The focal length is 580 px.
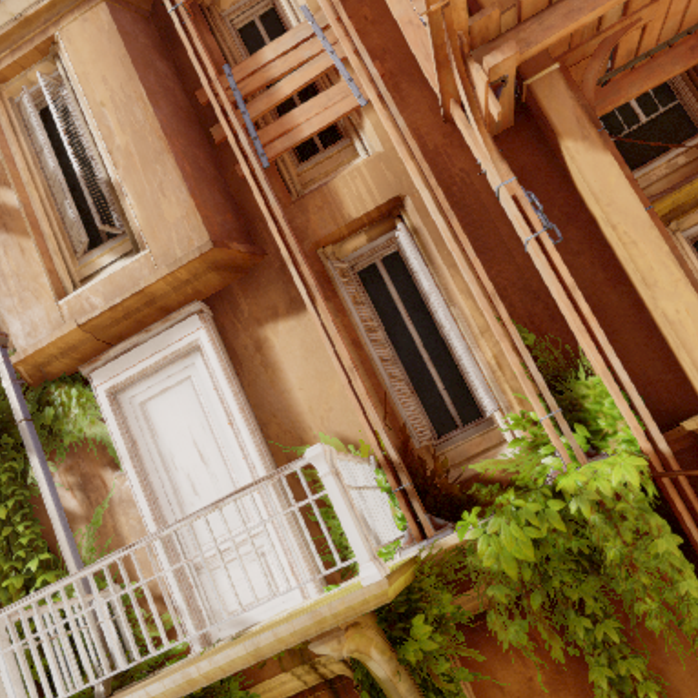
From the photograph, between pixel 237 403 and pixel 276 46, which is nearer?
pixel 237 403

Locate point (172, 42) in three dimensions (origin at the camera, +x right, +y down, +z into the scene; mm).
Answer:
(-2222, -3814, 8200)

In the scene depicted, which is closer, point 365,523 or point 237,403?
point 365,523

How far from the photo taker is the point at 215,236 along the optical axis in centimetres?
684

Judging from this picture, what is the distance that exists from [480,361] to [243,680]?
4.18m

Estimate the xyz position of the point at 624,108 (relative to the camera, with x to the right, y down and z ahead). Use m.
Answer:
(3.89, -3.31, 8.57)

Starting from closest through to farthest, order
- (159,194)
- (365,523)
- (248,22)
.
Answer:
1. (365,523)
2. (159,194)
3. (248,22)

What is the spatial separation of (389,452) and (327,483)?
1.66 m

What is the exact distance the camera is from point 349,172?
7125mm

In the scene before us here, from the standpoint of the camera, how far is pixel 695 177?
24.2 feet

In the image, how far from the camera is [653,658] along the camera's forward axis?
4.78 m

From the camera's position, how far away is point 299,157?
308 inches

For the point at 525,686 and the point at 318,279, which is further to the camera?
the point at 318,279

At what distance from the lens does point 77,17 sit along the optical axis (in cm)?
792

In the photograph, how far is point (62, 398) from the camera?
7327 mm

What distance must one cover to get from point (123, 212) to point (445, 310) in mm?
3982

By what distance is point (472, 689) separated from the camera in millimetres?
5379

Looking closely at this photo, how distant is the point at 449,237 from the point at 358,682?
4.69 meters

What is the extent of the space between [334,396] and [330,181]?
2.55 meters

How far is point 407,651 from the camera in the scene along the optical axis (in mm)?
5020

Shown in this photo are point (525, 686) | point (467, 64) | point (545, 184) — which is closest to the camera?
point (525, 686)

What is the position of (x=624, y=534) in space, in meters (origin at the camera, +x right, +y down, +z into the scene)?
(2.43, 1.64, 4.84)

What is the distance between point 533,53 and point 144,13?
5.17 metres
